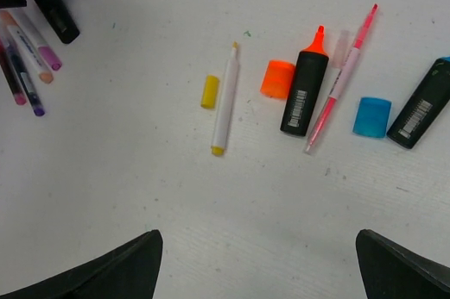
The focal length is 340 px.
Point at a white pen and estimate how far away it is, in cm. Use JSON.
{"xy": [232, 65], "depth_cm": 32.6}
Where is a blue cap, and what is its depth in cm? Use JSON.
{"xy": [372, 116], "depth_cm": 28.2}
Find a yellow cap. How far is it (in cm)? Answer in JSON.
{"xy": [212, 82], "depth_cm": 32.9}
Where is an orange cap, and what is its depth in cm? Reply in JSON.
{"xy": [278, 77], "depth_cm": 30.7}
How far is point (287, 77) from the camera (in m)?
0.306
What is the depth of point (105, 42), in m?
0.376
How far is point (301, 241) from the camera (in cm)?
29.9
